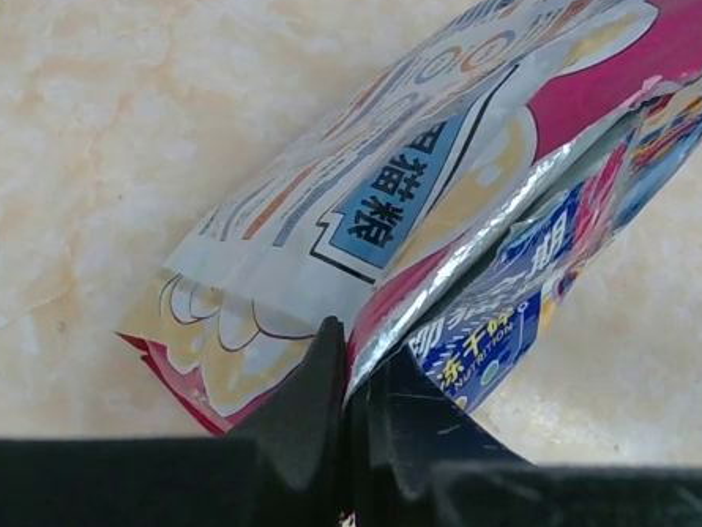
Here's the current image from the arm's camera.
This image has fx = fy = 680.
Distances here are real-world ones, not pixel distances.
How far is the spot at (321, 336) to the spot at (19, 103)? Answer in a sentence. The straight-line distance between the spot at (321, 336) and the spot at (19, 103) is 38.3 cm.
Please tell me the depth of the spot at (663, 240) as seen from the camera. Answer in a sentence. From where the picture was taken, the spot at (663, 240) is about 48.2 cm away.
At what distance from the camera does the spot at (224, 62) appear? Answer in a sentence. The photo places the spot at (224, 62) at a depth of 46.7 cm.
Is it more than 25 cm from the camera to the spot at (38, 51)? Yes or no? yes
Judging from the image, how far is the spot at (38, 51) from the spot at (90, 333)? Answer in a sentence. As the crow flies, the spot at (38, 51) to the spot at (90, 333) is 19.5 cm.
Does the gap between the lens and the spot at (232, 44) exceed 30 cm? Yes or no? yes
